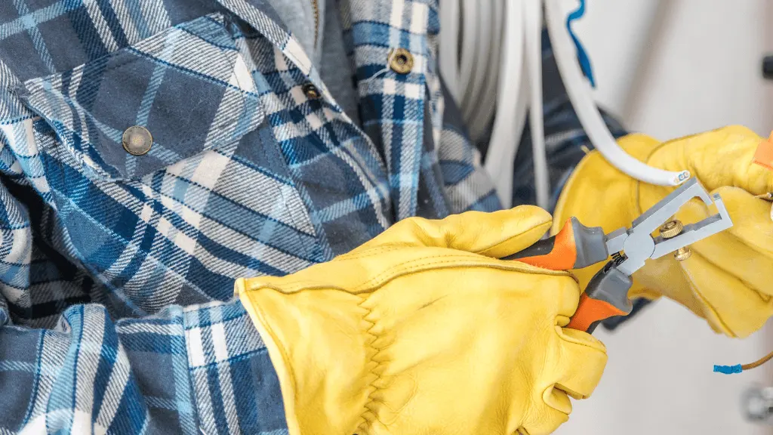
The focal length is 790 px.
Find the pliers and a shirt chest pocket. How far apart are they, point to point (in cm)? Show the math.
Pliers: at (622, 251), depth ≈ 41.8 cm
Shirt chest pocket: at (168, 167), depth ≈ 45.1 cm
Offset across the image ≈ 25.3 cm
Depth offset = 45.1 - 41.8 = 3.3 cm
Total distance = √(offset across the image² + depth offset²) = √(25.3² + 3.3²) = 25.5 cm
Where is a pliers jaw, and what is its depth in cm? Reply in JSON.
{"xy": [655, 220], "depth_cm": 41.1}
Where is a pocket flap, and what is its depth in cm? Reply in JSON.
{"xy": [152, 97], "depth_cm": 43.8}
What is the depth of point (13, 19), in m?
0.415
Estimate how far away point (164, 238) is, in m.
0.456
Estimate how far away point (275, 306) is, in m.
0.374
